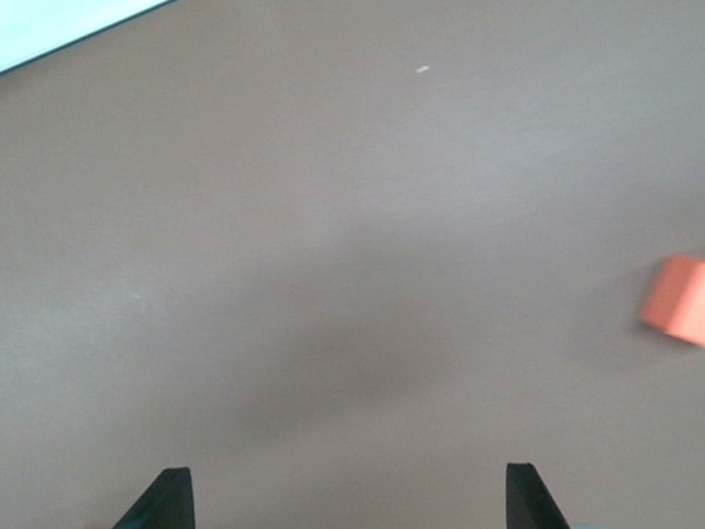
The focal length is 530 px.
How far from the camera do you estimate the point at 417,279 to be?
480mm

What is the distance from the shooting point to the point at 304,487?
0.513 meters

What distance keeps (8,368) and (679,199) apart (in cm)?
65.1

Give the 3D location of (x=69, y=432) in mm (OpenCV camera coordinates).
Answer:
(-282, 168, 540)

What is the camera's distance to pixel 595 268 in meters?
0.458

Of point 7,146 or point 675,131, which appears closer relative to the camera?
point 675,131

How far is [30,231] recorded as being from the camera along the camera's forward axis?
52.4cm

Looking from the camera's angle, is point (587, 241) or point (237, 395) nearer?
point (587, 241)

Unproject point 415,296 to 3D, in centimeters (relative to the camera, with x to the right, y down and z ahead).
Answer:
(5.8, 2.9, 48.2)

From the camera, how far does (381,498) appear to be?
50.4cm

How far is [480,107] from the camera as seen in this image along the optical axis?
458 millimetres

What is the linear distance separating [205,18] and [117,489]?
460mm

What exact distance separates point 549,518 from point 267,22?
0.465 m

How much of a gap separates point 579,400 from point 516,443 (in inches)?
2.77

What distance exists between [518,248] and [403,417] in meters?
0.189

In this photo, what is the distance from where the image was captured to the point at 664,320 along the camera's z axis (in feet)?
1.380

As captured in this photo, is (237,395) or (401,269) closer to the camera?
(401,269)

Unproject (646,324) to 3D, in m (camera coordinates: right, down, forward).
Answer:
(0.263, 0.054, 0.457)

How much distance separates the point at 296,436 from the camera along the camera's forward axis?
1.670ft

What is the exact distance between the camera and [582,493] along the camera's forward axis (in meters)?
0.479

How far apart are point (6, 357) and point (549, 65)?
0.580 meters
